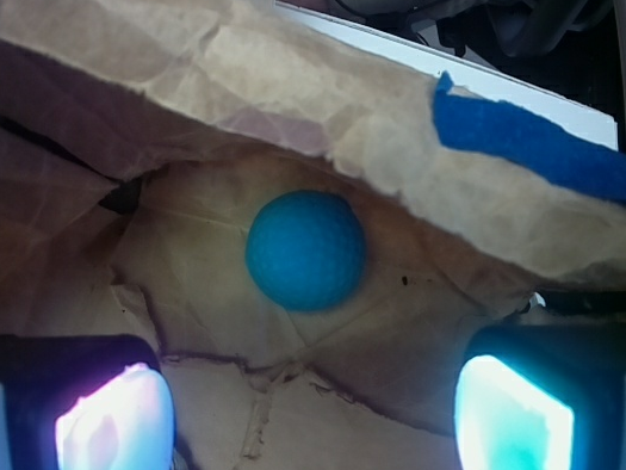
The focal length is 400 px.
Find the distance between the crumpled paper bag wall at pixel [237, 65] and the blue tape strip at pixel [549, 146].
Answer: 0.044 m
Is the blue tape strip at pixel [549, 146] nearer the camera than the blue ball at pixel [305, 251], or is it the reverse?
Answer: the blue tape strip
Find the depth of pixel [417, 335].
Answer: 0.151 m
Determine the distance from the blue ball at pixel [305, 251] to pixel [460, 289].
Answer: 0.069 m
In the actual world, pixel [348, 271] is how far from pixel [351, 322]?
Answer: 0.030 m
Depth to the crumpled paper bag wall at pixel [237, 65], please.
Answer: 0.045 m
